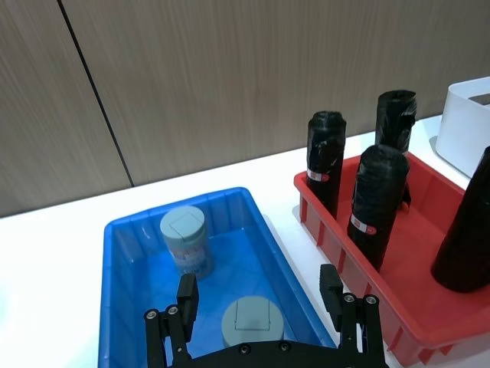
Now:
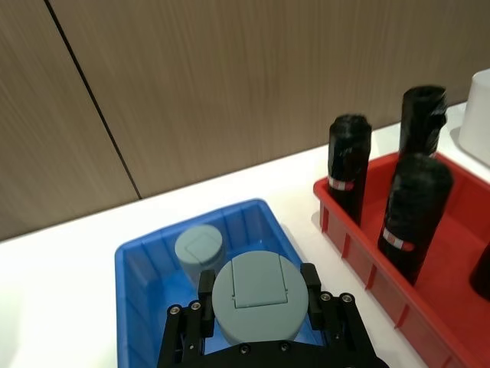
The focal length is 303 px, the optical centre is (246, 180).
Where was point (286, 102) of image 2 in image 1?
[275, 102]
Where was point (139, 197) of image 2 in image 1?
[132, 185]
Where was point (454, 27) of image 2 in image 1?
[435, 42]
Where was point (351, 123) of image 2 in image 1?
[328, 118]
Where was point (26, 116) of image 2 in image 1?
[30, 99]
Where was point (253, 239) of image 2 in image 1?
[235, 226]
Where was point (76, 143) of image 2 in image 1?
[75, 128]
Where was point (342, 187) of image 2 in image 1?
[319, 178]
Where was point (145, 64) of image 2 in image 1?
[144, 57]
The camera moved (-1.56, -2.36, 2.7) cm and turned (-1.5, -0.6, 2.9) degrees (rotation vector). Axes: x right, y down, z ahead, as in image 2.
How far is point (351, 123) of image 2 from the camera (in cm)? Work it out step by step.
Match in image 1: (328, 118)
Lens distortion: small
Without the rotation = (328, 118) rotated by (1.5, 0.6, -2.9) degrees = (328, 105)
Disparity in x = 328 - 351 = -23 px
Pixels from centre = 328 - 246 = 82 px
Depth = (focal length * move right - pixels from centre * move ahead) / disparity = (303 * (-1.56) - 82 * 2.7) / (-23) = (-472.68 - 221.4) / (-23) = -694.08 / (-23) = 30.2 cm
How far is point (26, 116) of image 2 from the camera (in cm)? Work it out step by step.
Match in image 1: (30, 99)
Lens distortion: small
Without the rotation = (30, 99) rotated by (1.5, 0.6, -2.9) degrees = (29, 102)
Disparity in y = 102 - 116 = -14 px
Pixels from centre = 102 - 180 = -78 px
Depth = (focal length * move down - pixels from centre * move ahead) / disparity = (303 * (-2.36) - (-78) * 2.7) / (-14) = (-715.08 - (-210.6)) / (-14) = -504.48 / (-14) = 36.0 cm
